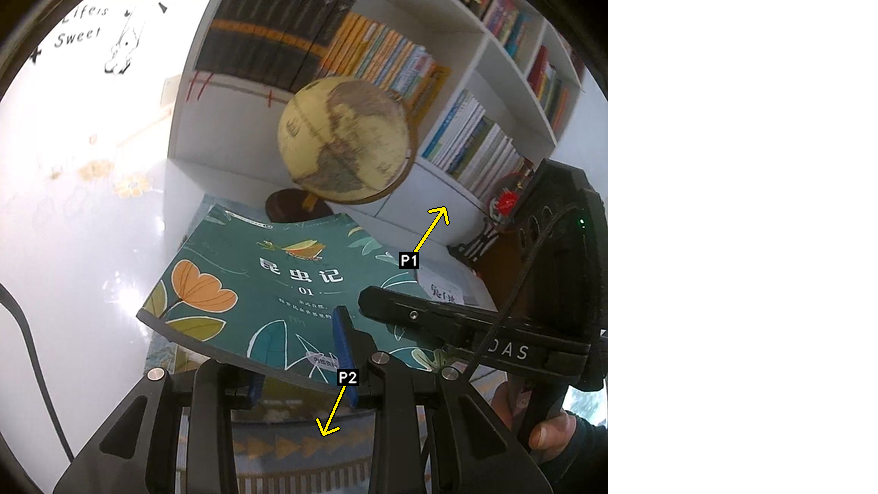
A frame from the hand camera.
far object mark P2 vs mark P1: Mark P1.
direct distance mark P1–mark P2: 60.0 cm.
